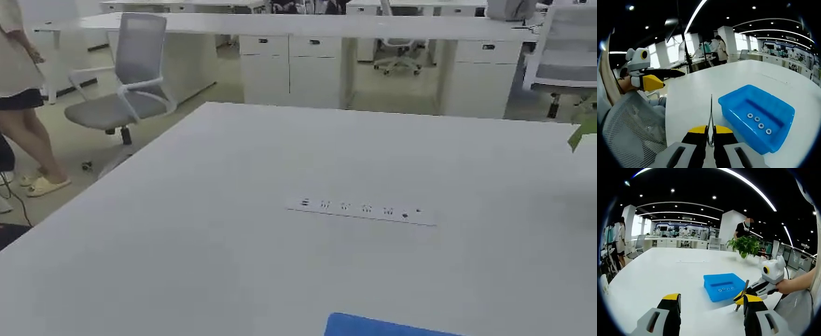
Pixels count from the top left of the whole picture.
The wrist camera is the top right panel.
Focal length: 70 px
depth of the blue container located at (735, 101): 0.201 m
measured distance the blue container located at (735, 101) to the white worktop located at (691, 94): 0.196 m
estimated 3D distance, point (660, 114) to point (744, 80): 0.416 m
range to the white worktop located at (691, 94): 0.323 m
point (745, 102) camera range: 0.212 m
distance camera to point (660, 114): 0.209 m
